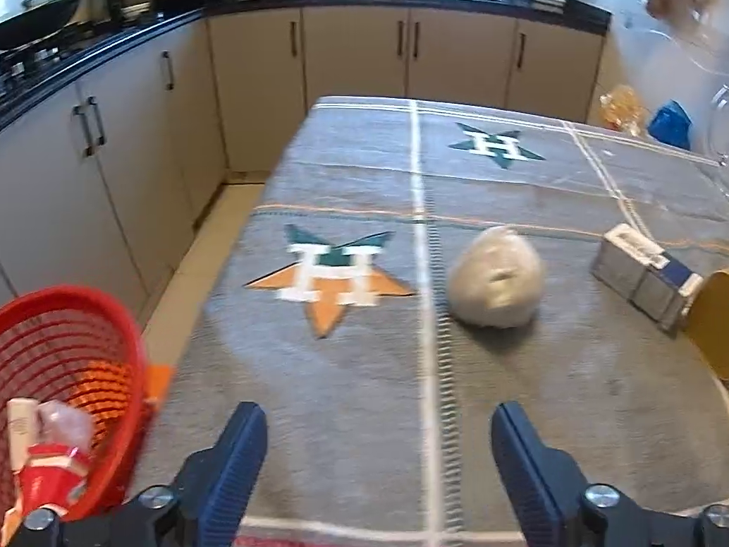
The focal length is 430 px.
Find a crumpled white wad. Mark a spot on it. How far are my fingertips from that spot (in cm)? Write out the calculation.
Where the fingertips would meet: pixel (379, 409), depth ~ 13.1 cm
Crumpled white wad: pixel (498, 277), depth ~ 22.4 cm
Ahead = object depth - fingertip depth = 22.4 - 13.1 = 9.3 cm
Right of the fingertips ~ 6.3 cm
Down from the fingertips ~ -4.5 cm
Distance = sqrt(ahead**2 + right**2 + down**2) = sqrt(9.3**2 + 6.3**2 + (-4.5)**2) = 12.1 cm
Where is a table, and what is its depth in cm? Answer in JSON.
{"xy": [354, 181], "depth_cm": 36.9}
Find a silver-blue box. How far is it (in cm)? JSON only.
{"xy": [644, 279], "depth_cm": 25.8}
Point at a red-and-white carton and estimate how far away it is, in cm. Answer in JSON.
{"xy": [43, 463], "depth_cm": 21.3}
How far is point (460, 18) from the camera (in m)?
1.23
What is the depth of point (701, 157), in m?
0.51
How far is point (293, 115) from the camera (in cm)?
152.0
